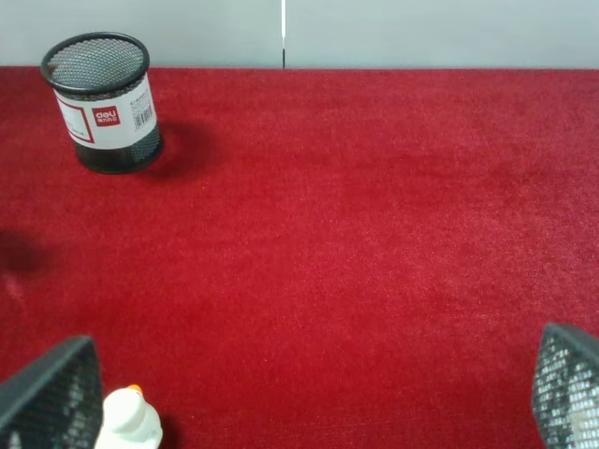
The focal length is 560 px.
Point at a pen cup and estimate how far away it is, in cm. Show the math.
Location: (101, 104)
Opposite edges: (90, 33), (111, 173)
Size in the image = √((111 − 90)² + (173 − 33)²) = 142 px
Physical size ≈ 12.7 cm
Depth = focal length × physical size ÷ size in the image = 560 × 12.7 ÷ 142 = 50.1 cm
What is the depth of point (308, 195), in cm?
52.3
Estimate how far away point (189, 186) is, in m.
0.530
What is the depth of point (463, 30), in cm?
65.6
